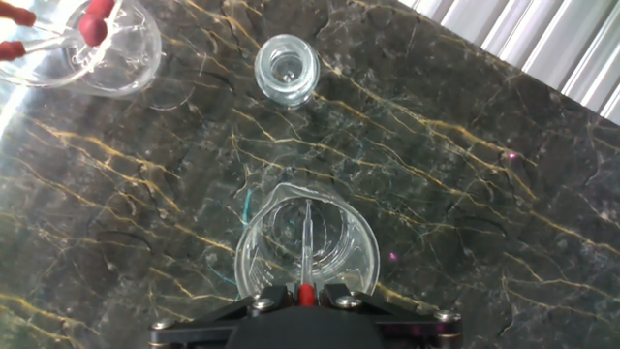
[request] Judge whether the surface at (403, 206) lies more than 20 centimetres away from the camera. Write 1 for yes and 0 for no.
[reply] 1
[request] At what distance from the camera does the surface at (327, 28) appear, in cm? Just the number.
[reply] 35.4
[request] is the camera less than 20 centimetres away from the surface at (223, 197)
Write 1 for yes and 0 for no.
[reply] 0
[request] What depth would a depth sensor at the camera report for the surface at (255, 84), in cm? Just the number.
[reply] 35.6
